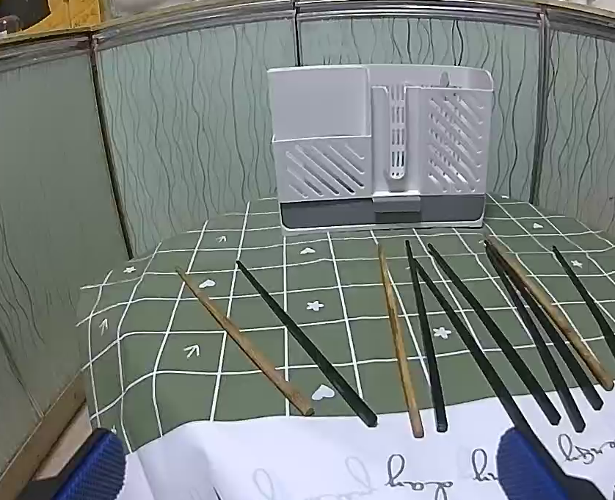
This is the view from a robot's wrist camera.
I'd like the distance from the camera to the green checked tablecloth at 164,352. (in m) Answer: The camera is 0.328 m from the green checked tablecloth at 164,352.
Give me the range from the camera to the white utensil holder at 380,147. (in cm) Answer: The camera is 47.4 cm from the white utensil holder at 380,147.
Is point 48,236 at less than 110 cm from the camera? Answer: yep
